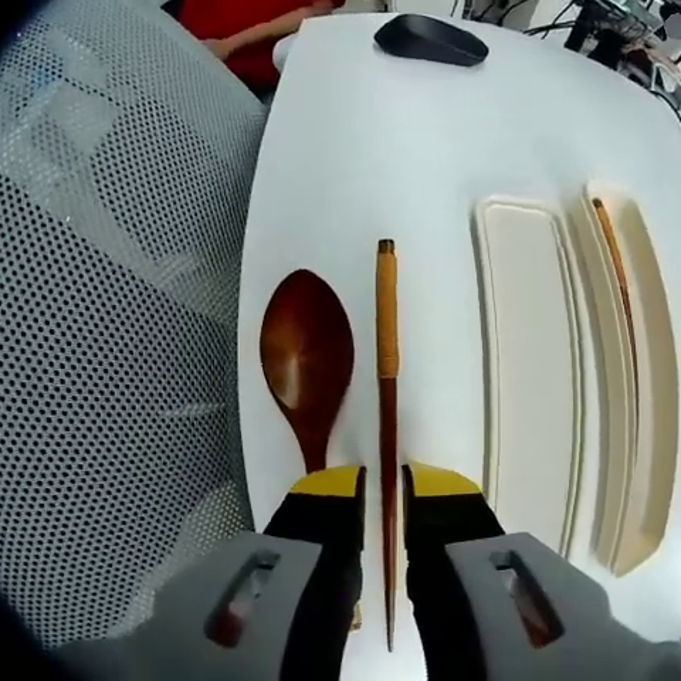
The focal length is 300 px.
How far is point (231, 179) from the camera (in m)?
0.15
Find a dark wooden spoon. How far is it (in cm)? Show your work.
Position in the image: (307, 332)
Edge pixels: (266, 375), (352, 365)
Size in the image = sqrt((352 - 266)^2 + (375 - 365)^2) = 87 px
Physical size ≈ 3.7 cm
Depth = focal length * physical size / size in the image = 300 * 3.7 / 87 = 12.8 cm
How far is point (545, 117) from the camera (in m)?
0.17
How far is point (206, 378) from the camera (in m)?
0.14
